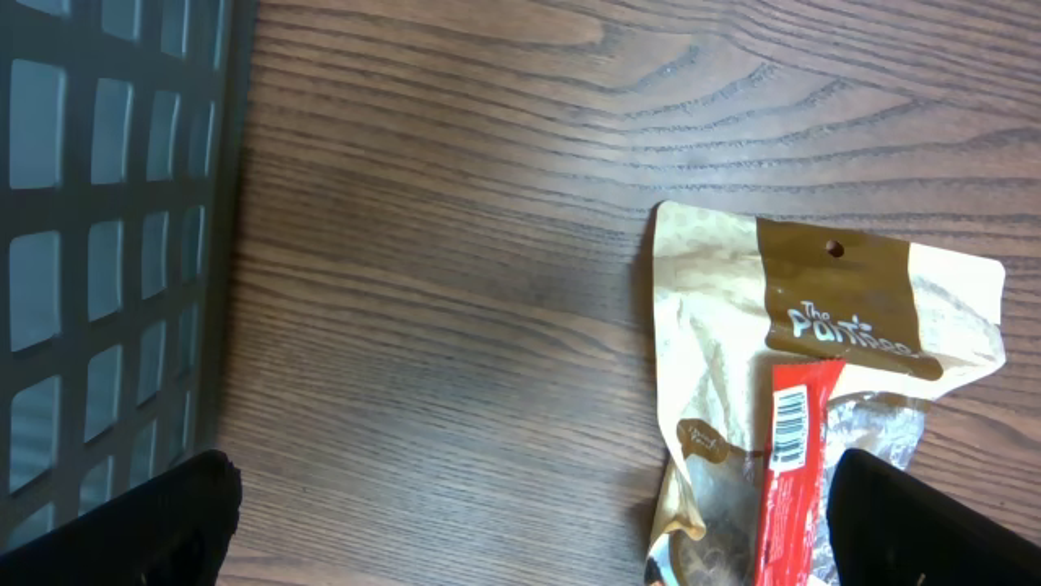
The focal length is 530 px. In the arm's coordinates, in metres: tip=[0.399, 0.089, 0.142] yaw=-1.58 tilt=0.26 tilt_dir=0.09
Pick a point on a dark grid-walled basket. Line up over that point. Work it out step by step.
Dark grid-walled basket: at (124, 70)
Where the gripper would land: (529, 303)
Error right in the image ≈ -0.106 m
Error up in the image ≈ 0.082 m
Image right, in the arm's axes = (cos(yaw), sin(yaw)) = (cos(-1.58), sin(-1.58)) = (-0.009, -1.000)
Image up, in the arm's axes = (-sin(yaw), cos(yaw)) = (1.000, -0.009)
Move = error right · image right + error up · image up = -0.106 · (-0.009, -1.000) + 0.082 · (1.000, -0.009) = (0.083, 0.105) m
Goal = tip + move = (0.399, 0.089) + (0.083, 0.105) = (0.482, 0.194) m
Distance to move = √(0.083² + 0.105²) = 0.134 m
Already lined up (within 0.02 m)? 0.134 ≥ 0.02, so no
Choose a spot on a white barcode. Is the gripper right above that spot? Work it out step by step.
White barcode: at (789, 399)
Where the gripper would land: (529, 303)
Error right in the image ≈ 0.101 m
Error up in the image ≈ -0.026 m
Image right, in the arm's axes = (cos(yaw), sin(yaw)) = (cos(-1.58), sin(-1.58)) = (-0.009, -1.000)
Image up, in the arm's axes = (-sin(yaw), cos(yaw)) = (1.000, -0.009)
Move = error right · image right + error up · image up = 0.101 · (-0.009, -1.000) + (-0.026) · (1.000, -0.009) = (-0.027, -0.101) m
Goal = tip + move = (0.399, 0.089) + (-0.027, -0.101) = (0.372, -0.012) m
Distance to move = √((-0.027)² + (-0.101)²) = 0.105 m
Lined up (within 0.02 m)? 0.105 ≥ 0.02, so no
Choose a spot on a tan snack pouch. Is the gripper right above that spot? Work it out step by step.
Tan snack pouch: at (778, 292)
Where the gripper would land: (529, 303)
Error right in the image ≈ 0.102 m
Error up in the image ≈ 0.013 m
Image right, in the arm's axes = (cos(yaw), sin(yaw)) = (cos(-1.58), sin(-1.58)) = (-0.009, -1.000)
Image up, in the arm's axes = (-sin(yaw), cos(yaw)) = (1.000, -0.009)
Move = error right · image right + error up · image up = 0.102 · (-0.009, -1.000) + 0.013 · (1.000, -0.009) = (0.012, -0.102) m
Goal = tip + move = (0.399, 0.089) + (0.012, -0.102) = (0.411, -0.013) m
Distance to move = √(0.012² + (-0.102)²) = 0.103 m
Lined up (within 0.02 m)? 0.103 ≥ 0.02, so no
